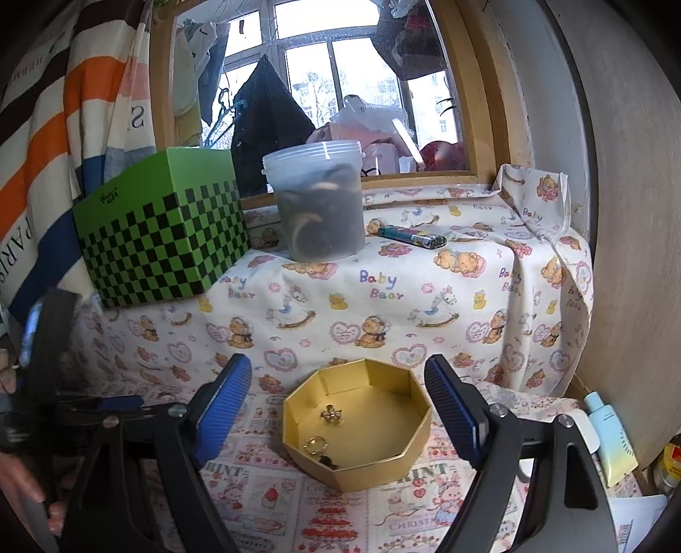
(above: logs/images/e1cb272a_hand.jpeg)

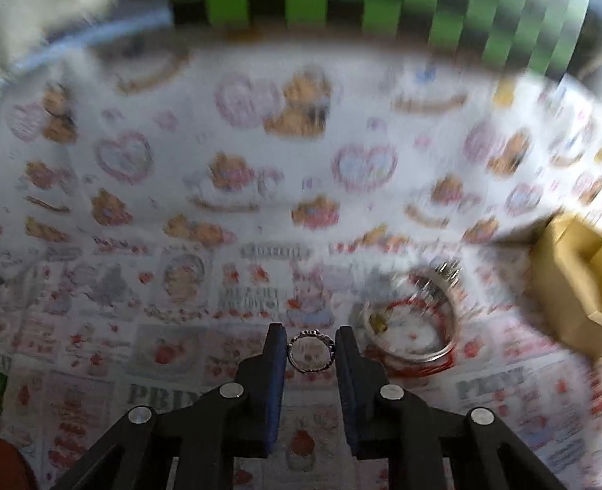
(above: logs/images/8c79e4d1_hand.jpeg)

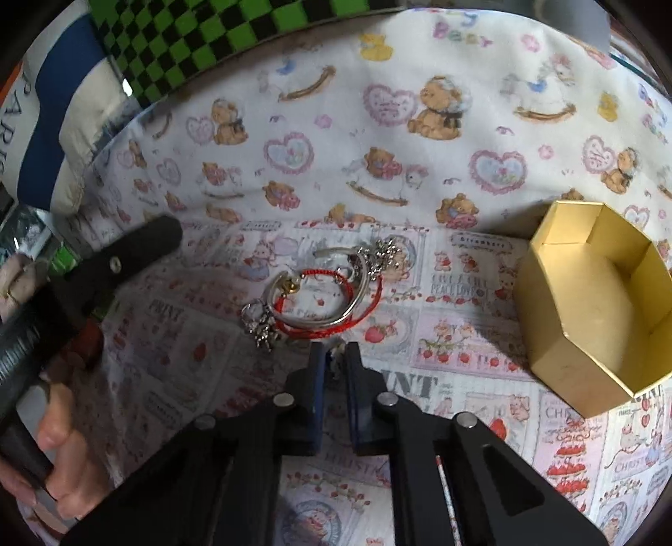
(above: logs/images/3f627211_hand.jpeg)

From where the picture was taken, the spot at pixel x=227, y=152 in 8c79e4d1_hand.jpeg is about 14.4 cm away.
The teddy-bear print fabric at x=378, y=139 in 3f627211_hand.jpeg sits 12.9 cm from the camera.
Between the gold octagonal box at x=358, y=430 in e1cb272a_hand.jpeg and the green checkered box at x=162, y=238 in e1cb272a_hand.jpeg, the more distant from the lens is the gold octagonal box.
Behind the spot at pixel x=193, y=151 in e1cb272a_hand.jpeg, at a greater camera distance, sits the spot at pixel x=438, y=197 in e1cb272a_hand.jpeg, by 10.5 cm.
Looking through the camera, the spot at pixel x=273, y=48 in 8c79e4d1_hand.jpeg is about 10.6 cm away.
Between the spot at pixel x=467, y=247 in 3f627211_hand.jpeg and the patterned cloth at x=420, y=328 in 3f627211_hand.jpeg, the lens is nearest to the patterned cloth at x=420, y=328 in 3f627211_hand.jpeg.
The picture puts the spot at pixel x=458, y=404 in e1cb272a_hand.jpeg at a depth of 7.6 cm.
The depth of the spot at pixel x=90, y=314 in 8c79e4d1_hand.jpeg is 15.4 cm.
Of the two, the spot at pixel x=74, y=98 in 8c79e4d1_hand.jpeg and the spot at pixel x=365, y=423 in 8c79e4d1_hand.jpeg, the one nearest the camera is the spot at pixel x=365, y=423 in 8c79e4d1_hand.jpeg.
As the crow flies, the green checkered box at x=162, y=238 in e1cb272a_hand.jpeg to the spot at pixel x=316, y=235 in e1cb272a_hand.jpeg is 13.9 cm.
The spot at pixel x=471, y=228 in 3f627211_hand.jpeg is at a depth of 15.8 cm.
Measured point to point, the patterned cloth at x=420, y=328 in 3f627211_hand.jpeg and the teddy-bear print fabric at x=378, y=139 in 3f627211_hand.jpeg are 10.8 cm apart.
